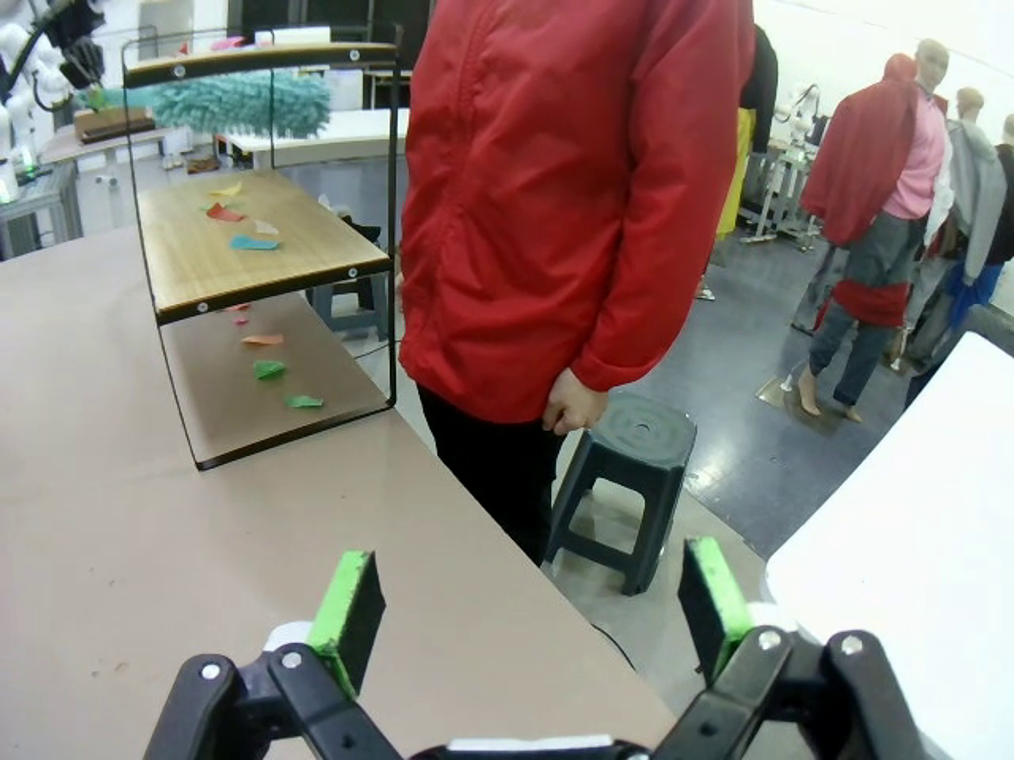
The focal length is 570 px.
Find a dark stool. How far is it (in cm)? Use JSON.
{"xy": [626, 477], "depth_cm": 126.8}
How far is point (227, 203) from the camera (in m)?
0.582
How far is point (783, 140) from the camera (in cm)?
392.8
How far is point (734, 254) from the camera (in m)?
3.792
